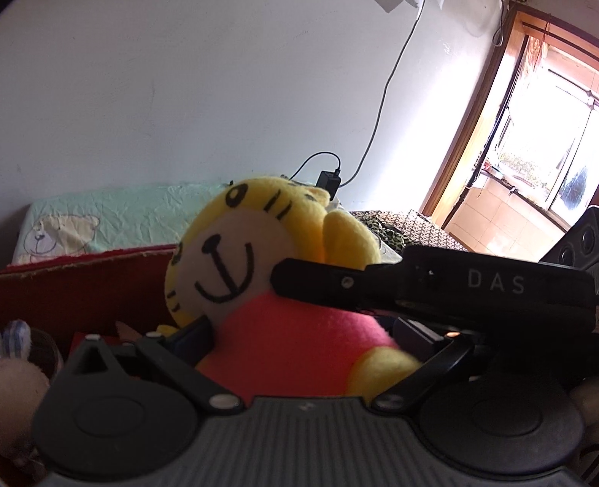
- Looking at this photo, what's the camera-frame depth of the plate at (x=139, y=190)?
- I don't see the plate anywhere in the frame.
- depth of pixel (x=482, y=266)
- The camera is separated from pixel (x=482, y=266) by 7.3 centimetres.
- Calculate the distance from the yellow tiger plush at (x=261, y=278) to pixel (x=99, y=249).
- Straight-line distance, the yellow tiger plush at (x=261, y=278) to pixel (x=99, y=249): 38.0 centimetres.
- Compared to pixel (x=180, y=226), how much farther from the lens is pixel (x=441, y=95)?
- Depth-wise, pixel (x=441, y=95) exceeds pixel (x=180, y=226) by 50.2 centimetres.
